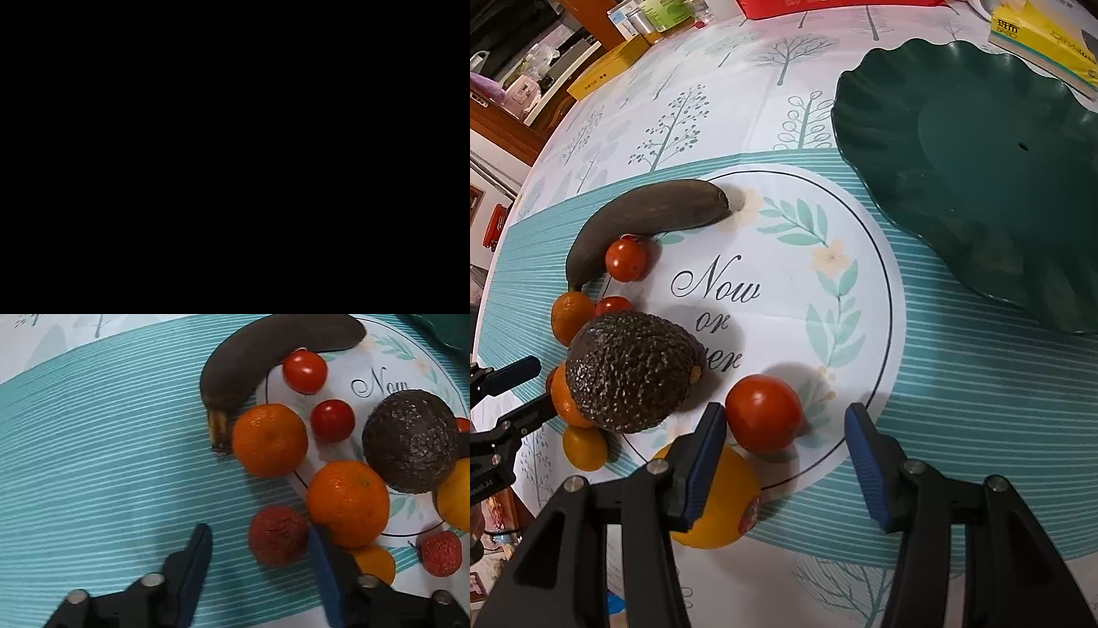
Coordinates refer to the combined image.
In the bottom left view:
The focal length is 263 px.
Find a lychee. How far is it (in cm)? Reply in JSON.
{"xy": [278, 536], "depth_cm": 11.3}
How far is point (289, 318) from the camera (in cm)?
15.4
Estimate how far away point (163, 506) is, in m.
0.143
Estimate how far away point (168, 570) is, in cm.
8.0
